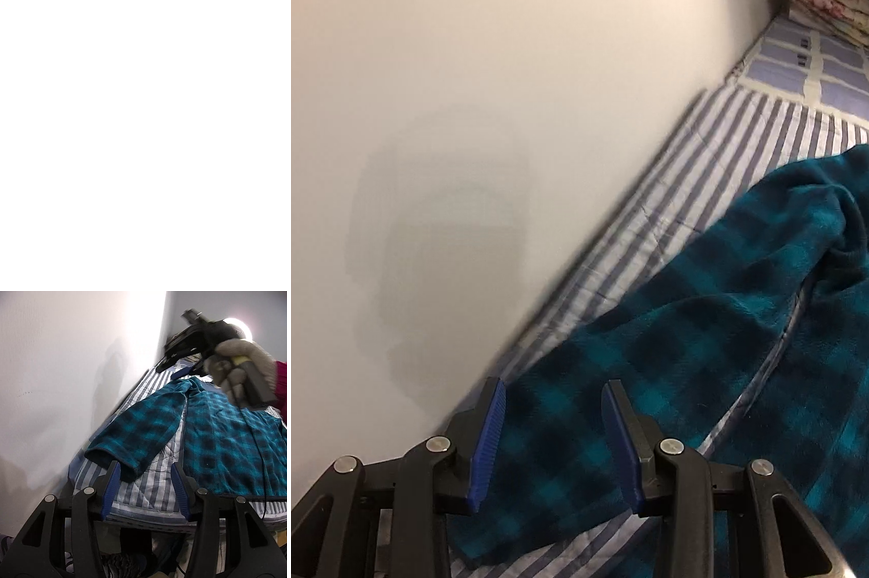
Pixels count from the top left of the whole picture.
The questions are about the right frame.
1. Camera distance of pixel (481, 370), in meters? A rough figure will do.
The camera is 0.30 meters from pixel (481, 370).
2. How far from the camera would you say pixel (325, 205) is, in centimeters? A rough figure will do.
I'd say 13 centimeters.
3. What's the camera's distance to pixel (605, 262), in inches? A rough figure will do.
I'd estimate 13 inches.
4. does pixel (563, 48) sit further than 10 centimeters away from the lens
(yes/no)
Yes
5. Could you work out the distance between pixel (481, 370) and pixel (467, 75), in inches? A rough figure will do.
11 inches or so.
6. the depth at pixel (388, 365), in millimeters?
About 211 millimeters from the camera.
